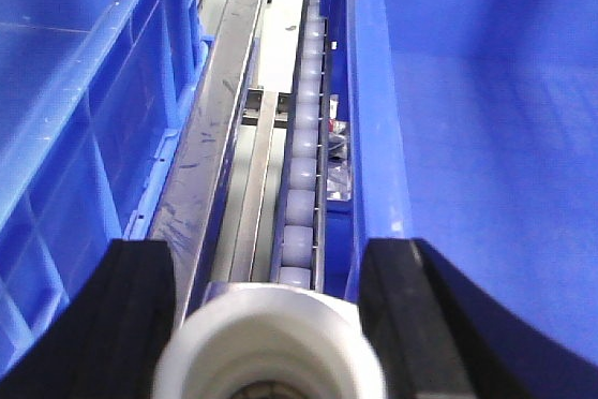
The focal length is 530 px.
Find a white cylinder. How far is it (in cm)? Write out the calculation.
Location: (268, 344)
Edge pixels: (167, 344), (370, 344)
Size in pixels = 370 - 167 = 203 px
Real size ~ 3.4 cm
Depth = focal length * real size / size in pixels = 530 * 3.4 / 203 = 8.9 cm
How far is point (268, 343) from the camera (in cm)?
9.4
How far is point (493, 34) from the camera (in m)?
0.505
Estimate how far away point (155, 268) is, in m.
0.097
